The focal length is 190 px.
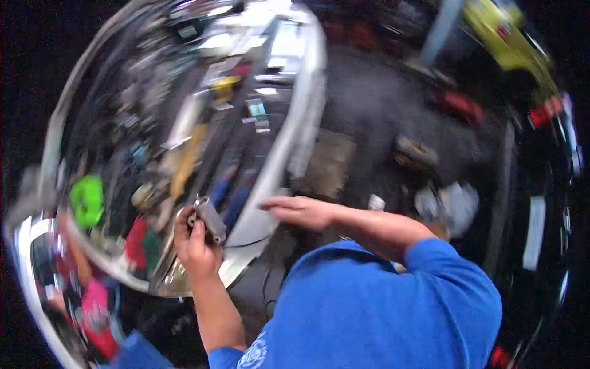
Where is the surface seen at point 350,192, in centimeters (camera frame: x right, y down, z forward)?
(36.3, -0.1, 122.5)

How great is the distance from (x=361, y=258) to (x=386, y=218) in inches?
3.61

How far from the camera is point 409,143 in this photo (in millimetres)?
1201

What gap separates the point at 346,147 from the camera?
1234mm

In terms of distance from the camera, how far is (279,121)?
0.57 metres

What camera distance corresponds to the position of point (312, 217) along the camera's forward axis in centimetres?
32.7

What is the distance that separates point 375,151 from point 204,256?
4.306 ft

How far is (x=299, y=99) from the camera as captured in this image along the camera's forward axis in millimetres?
610

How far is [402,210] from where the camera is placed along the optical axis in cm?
124.7

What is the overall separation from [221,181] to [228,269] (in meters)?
0.32

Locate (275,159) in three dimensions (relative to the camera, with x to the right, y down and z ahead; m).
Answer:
(-0.064, -0.104, 0.586)

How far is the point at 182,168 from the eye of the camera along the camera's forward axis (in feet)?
1.42

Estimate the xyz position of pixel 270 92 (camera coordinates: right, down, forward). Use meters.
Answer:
(-0.078, -0.311, 0.521)

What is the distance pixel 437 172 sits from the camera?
1119mm

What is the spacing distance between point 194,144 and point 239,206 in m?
0.22

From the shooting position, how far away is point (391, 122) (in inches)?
48.59

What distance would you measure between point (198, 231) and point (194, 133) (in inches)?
11.60
